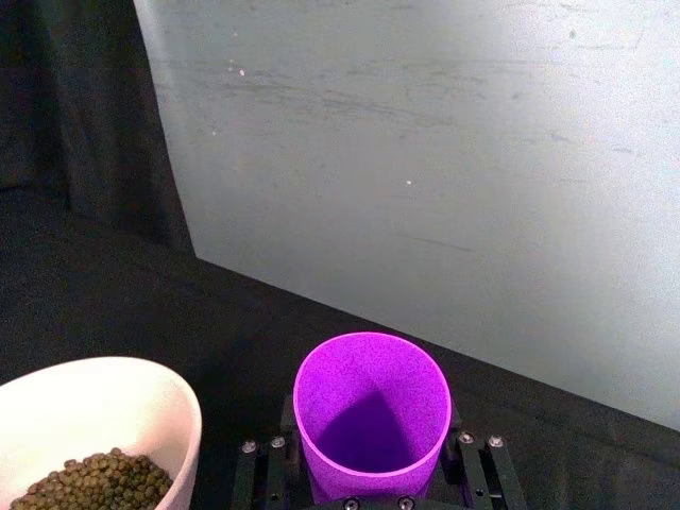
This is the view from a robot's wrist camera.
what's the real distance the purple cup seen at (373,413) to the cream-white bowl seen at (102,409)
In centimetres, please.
17.7 cm

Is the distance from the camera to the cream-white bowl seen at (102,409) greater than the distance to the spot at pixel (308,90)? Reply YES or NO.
NO

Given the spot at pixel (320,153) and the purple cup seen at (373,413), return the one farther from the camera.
The spot at pixel (320,153)

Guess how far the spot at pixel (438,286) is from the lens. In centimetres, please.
69.7 cm

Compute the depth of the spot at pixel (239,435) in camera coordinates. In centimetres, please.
29.8 cm

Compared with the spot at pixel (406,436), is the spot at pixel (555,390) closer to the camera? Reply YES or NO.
NO

